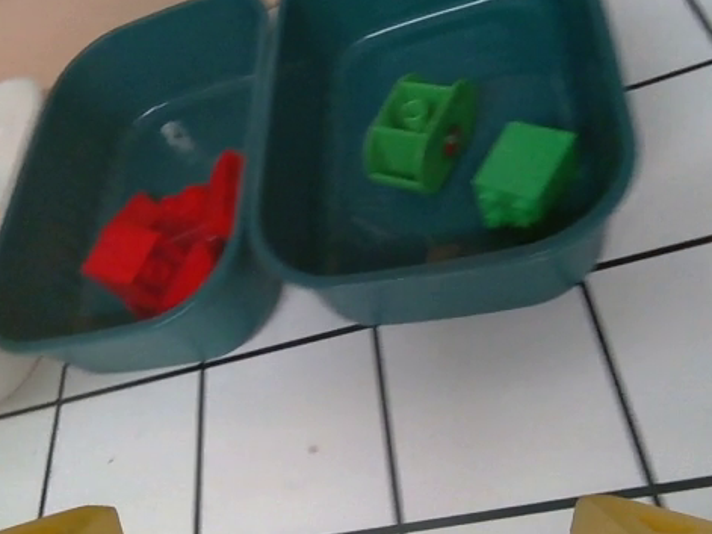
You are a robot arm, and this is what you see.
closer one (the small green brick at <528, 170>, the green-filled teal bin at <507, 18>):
the small green brick
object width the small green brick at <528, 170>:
3.9 centimeters
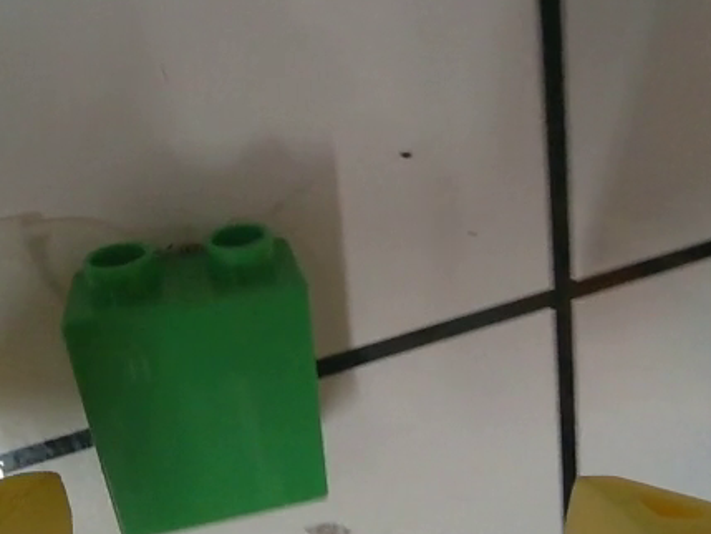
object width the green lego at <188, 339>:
3.1 centimeters
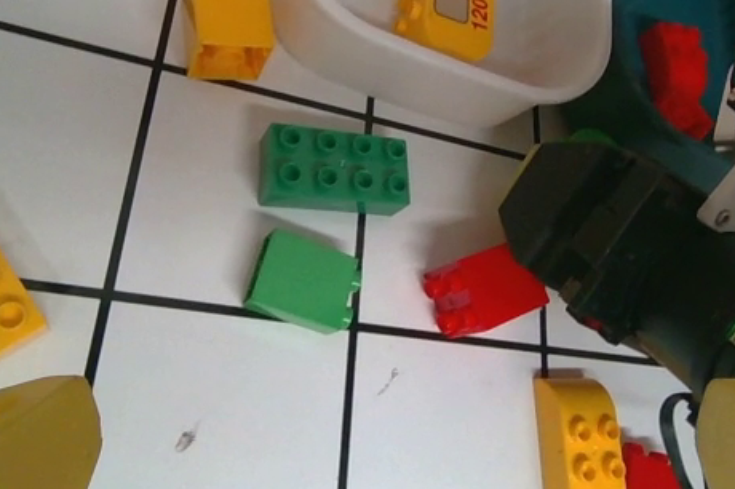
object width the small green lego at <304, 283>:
3.9 centimeters
